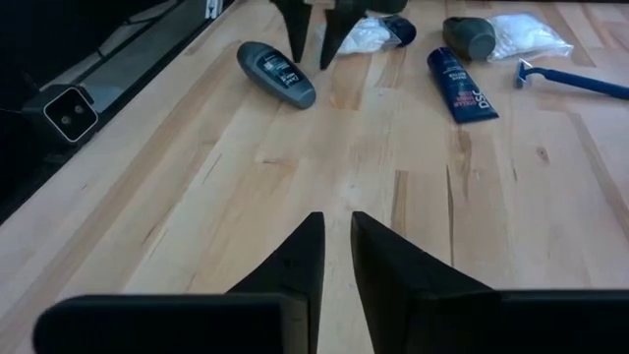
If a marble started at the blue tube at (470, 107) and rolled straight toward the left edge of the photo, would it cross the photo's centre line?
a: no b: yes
b
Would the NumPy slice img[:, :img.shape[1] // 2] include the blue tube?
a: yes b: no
b
